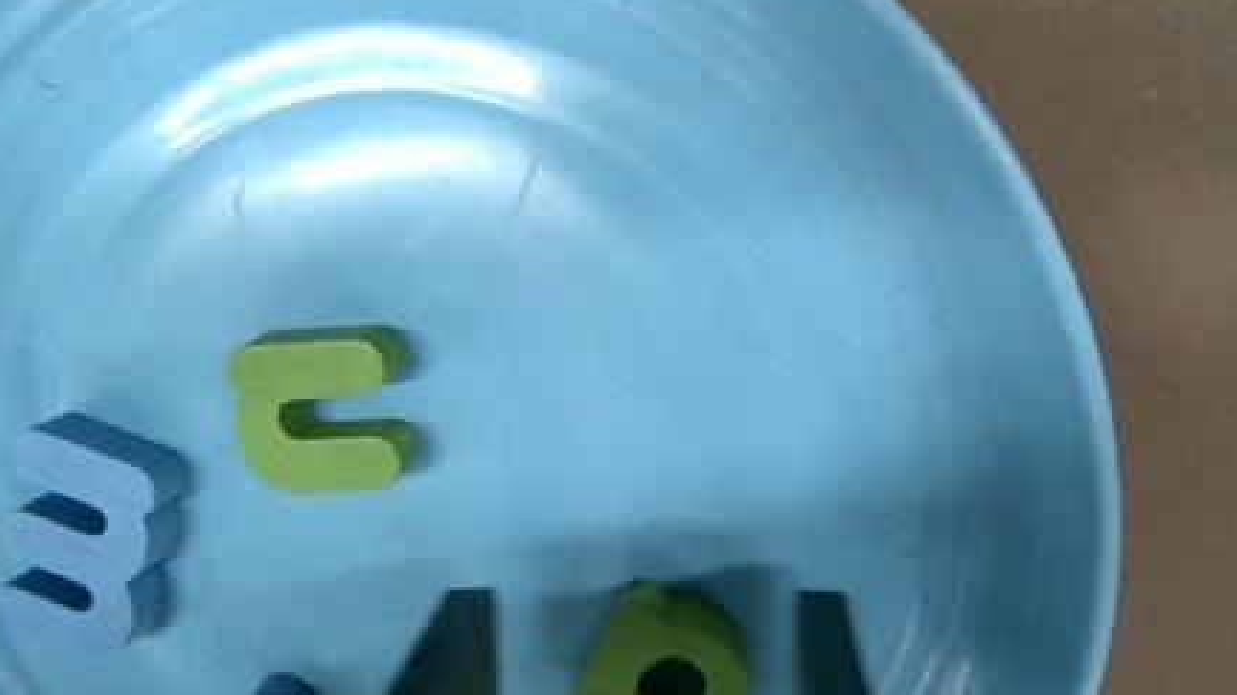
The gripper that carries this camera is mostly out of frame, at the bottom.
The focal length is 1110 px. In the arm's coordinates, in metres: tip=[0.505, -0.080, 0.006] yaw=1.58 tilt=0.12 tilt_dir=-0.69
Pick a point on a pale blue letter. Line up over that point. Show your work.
Pale blue letter: at (84, 528)
Spot straight below the gripper: (641, 690)
Gap right in the image ≈ -0.087 m
Gap up in the image ≈ 0.024 m
Image right, in the arm's axes = (cos(yaw), sin(yaw)) = (cos(1.58), sin(1.58)) = (-0.009, 1.000)
Image up, in the arm's axes = (-sin(yaw), cos(yaw)) = (-1.000, -0.009)
Move = gap right × image right + gap up × image up = -0.087 × (-0.009, 1.000) + 0.024 × (-1.000, -0.009) = (-0.023, -0.087) m
Goal = tip + move = (0.505, -0.080) + (-0.023, -0.087) = (0.482, -0.167) m
Distance to move = √((-0.023)² + (-0.087)²) = 0.090 m
Already lined up (within 0.02 m)? 0.090 ≥ 0.02, so no
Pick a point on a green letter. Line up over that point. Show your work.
Green letter: at (269, 417)
Spot straight below the gripper: (641, 690)
Gap right in the image ≈ -0.054 m
Gap up in the image ≈ 0.042 m
Image right, in the arm's axes = (cos(yaw), sin(yaw)) = (cos(1.58), sin(1.58)) = (-0.009, 1.000)
Image up, in the arm's axes = (-sin(yaw), cos(yaw)) = (-1.000, -0.009)
Move = gap right × image right + gap up × image up = -0.054 × (-0.009, 1.000) + 0.042 × (-1.000, -0.009) = (-0.042, -0.054) m
Goal = tip + move = (0.505, -0.080) + (-0.042, -0.054) = (0.463, -0.134) m
Distance to move = √((-0.042)² + (-0.054)²) = 0.068 m
Already lined up (within 0.02 m)? 0.068 ≥ 0.02, so no
